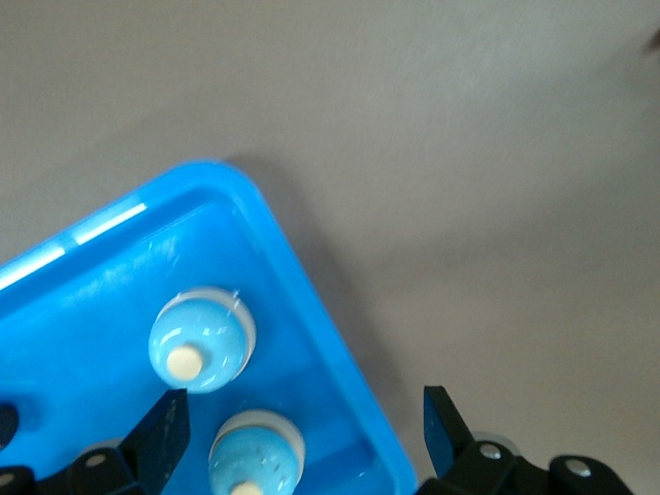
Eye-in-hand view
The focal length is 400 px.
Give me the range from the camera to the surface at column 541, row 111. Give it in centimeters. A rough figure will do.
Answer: About 24 centimeters
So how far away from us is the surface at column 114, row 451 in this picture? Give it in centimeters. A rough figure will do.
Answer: About 11 centimeters
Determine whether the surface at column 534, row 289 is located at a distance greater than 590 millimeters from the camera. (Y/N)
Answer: N
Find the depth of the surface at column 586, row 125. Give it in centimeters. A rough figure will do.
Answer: About 24 centimeters
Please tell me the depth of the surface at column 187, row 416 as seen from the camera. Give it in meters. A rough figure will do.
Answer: About 0.15 meters
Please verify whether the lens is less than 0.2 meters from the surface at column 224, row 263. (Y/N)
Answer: N
